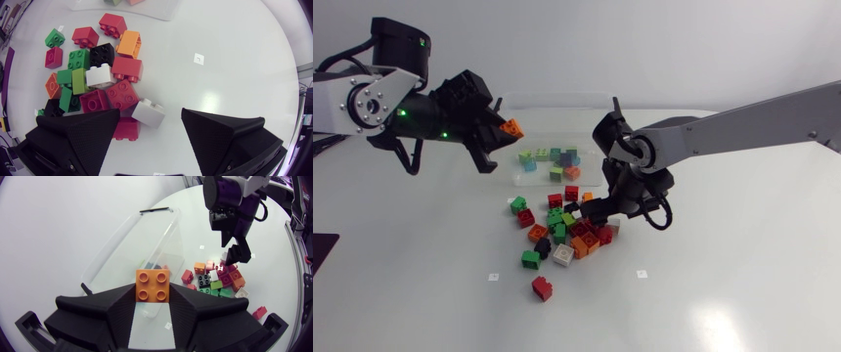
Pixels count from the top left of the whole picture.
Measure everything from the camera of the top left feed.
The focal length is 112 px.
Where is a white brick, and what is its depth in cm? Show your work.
Location: (148, 113)
Endpoints: (136, 106), (162, 120)
Size in pixels = sqrt((162 - 136)^2 + (120 - 106)^2) = 30 px
Actual size: about 3.2 cm
Distance from the camera = focal length * actual size / size in pixels = 112 * 3.2 / 30 = 11.9 cm
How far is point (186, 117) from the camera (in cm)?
9.4
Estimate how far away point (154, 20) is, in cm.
15.9
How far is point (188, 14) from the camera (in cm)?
16.2
